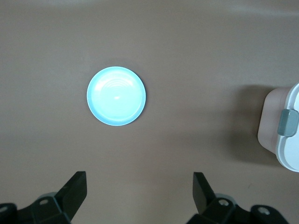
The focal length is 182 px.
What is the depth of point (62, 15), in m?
0.558
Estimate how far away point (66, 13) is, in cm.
55.7
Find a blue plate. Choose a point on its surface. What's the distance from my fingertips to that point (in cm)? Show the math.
Where the fingertips would meet: at (139, 182), depth ≈ 16.4 cm
Blue plate: at (117, 95), depth ≈ 57.5 cm
Forward = object depth − fingertip depth = 57.5 − 16.4 = 41.1 cm
Right of the fingertips ≈ -9.7 cm
Down from the fingertips ≈ -12.1 cm
Distance = √(forward² + right² + down²) = √(41.1² + (-9.7)² + (-12.1)²) = 43.9 cm
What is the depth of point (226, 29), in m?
0.554
